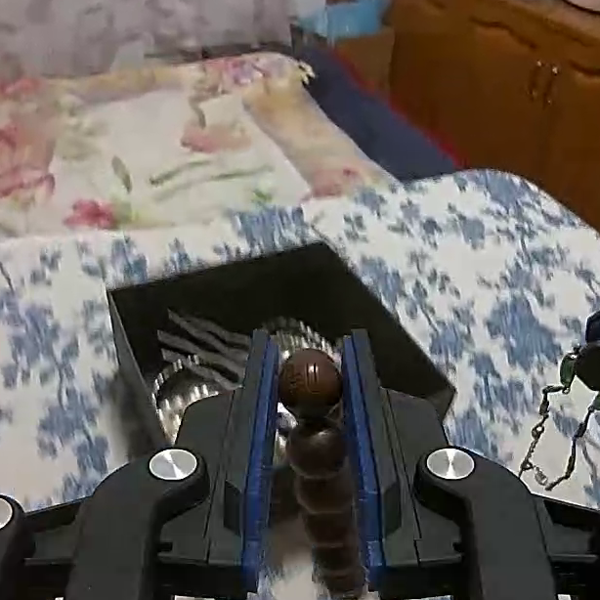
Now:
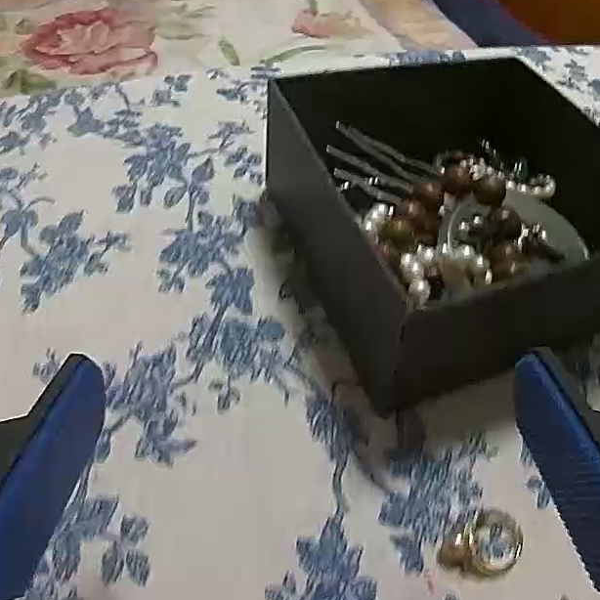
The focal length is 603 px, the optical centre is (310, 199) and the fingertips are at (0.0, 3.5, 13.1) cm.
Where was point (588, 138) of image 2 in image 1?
[375, 315]
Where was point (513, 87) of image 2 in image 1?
[319, 271]
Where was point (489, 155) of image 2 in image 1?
[297, 330]
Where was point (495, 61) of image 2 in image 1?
[303, 247]
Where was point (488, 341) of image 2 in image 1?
[277, 498]
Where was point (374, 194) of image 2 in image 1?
[199, 372]
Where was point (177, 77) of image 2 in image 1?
[50, 255]
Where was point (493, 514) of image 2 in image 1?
out of view
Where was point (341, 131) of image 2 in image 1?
[170, 317]
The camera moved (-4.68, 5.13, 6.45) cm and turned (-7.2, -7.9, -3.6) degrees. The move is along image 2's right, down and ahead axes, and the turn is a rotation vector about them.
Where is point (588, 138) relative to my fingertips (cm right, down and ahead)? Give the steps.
In image 1: (375, 315)
Lens distortion: too large to triangulate
Depth ≈ 24.2 cm
Right of the camera ≈ 12.1 cm
Down from the camera ≈ -2.7 cm
From the fingertips = (right, down, depth) - fingertips = (12.1, -2.7, 24.2) - (0.0, 3.5, 13.1) = (12.1, -6.2, 11.1) cm
Between the fingers? no
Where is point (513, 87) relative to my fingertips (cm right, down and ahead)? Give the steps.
In image 1: (319, 271)
Lens distortion: too large to triangulate
Depth ≈ 28.1 cm
Right of the camera ≈ 10.0 cm
Down from the camera ≈ -5.5 cm
From the fingertips = (right, down, depth) - fingertips = (10.0, -5.5, 28.1) - (0.0, 3.5, 13.1) = (10.0, -9.0, 15.0) cm
Between the fingers? no
